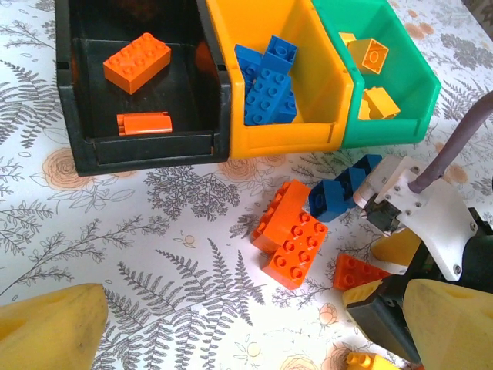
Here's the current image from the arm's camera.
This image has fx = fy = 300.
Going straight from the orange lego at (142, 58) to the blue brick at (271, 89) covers 13 cm.
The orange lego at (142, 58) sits 29 cm from the camera.
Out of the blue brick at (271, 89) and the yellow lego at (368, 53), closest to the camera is the blue brick.
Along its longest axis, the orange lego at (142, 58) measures 6 cm.
